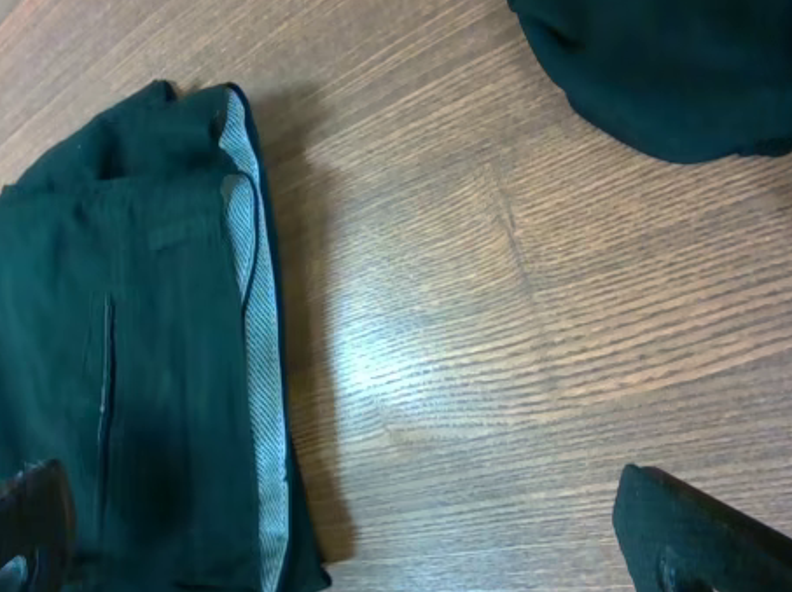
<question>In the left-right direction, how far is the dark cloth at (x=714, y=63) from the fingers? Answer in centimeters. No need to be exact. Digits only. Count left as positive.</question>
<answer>-11</answer>
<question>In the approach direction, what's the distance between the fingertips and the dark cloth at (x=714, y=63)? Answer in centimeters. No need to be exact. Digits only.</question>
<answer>11</answer>
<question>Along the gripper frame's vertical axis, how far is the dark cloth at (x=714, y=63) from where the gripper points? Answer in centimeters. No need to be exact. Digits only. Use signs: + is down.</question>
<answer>-6</answer>
